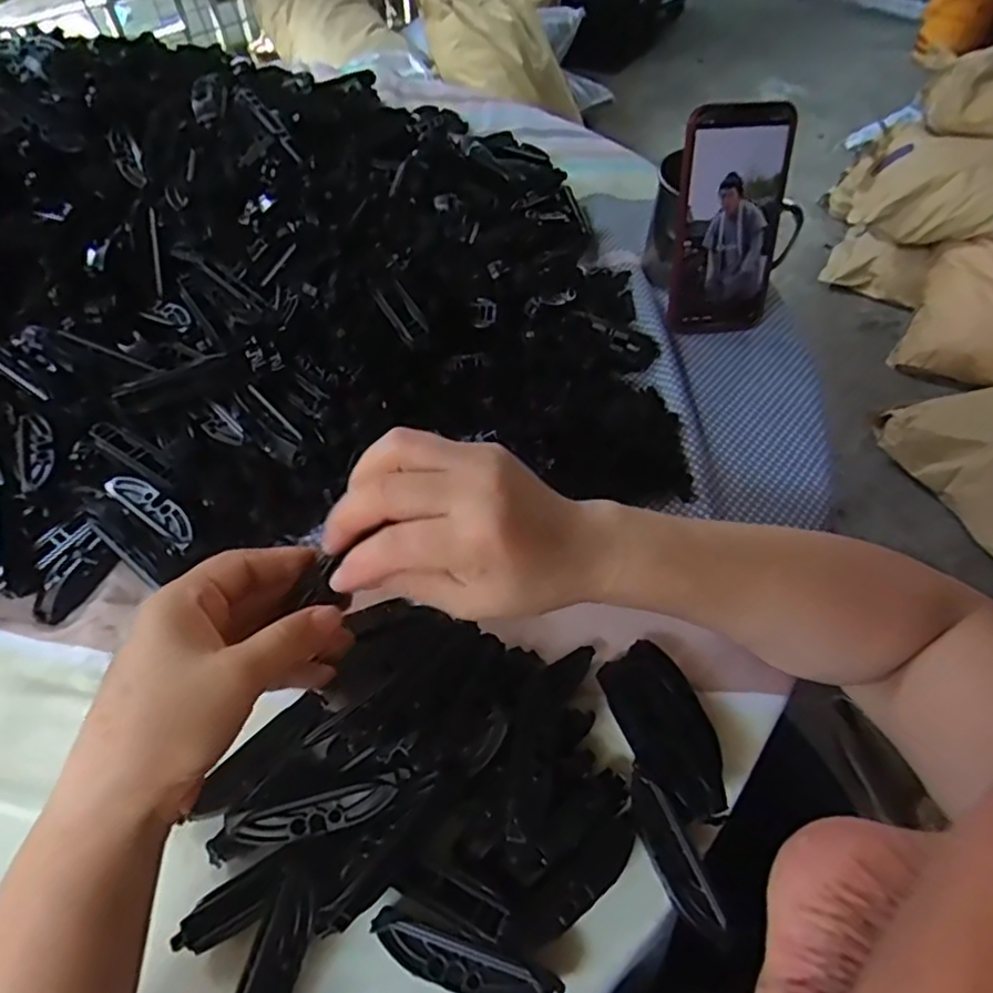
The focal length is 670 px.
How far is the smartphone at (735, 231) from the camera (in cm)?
48.9
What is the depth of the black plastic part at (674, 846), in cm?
30.2
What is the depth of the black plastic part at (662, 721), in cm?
33.2
